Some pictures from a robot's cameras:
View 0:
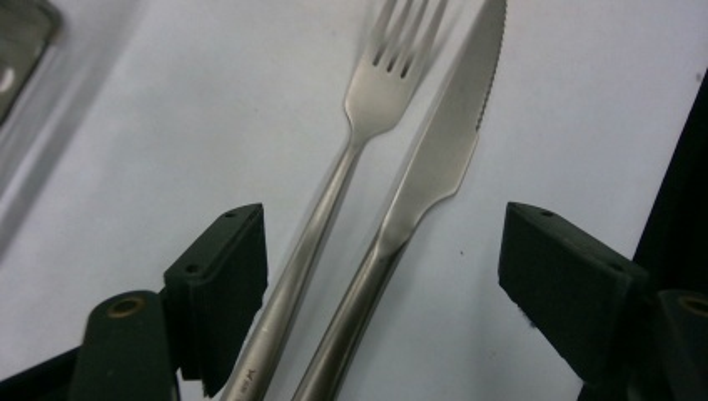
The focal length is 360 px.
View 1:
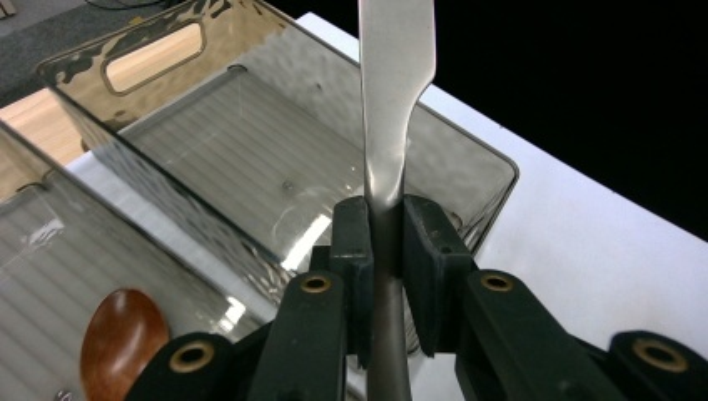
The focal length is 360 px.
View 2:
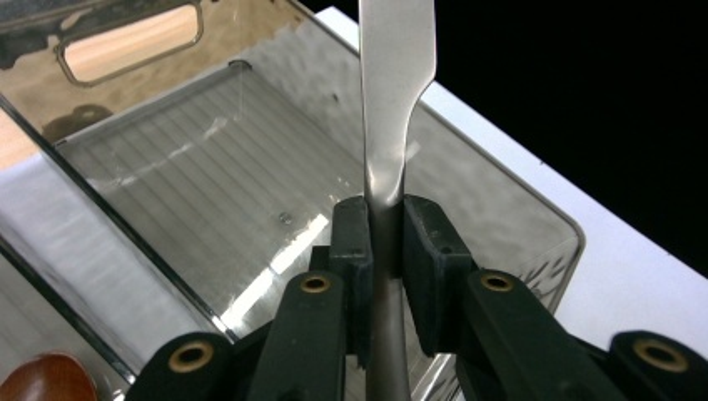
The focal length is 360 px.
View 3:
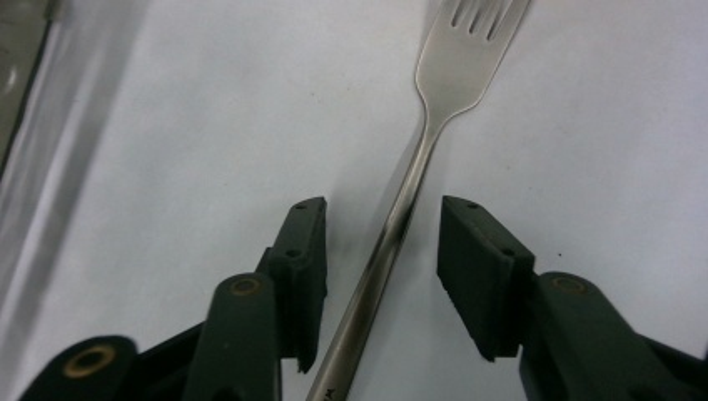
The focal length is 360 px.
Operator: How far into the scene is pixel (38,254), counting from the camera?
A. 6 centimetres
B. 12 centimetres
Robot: B
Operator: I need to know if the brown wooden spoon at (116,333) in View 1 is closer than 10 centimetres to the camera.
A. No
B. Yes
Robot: A
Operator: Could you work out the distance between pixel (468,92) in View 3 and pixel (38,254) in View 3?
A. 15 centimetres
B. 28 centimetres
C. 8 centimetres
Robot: A
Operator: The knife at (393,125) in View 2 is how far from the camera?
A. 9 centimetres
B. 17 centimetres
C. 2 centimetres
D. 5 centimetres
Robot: A
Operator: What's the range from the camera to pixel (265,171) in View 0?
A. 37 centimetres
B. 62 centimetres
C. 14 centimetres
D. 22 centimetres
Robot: C
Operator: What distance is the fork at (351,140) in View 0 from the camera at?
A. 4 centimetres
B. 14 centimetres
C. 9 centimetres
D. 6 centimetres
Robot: B
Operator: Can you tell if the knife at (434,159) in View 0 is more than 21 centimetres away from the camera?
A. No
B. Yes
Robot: A
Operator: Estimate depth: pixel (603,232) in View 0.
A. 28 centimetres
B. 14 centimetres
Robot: B
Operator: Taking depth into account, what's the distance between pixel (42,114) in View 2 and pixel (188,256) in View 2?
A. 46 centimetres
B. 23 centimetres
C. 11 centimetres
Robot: C
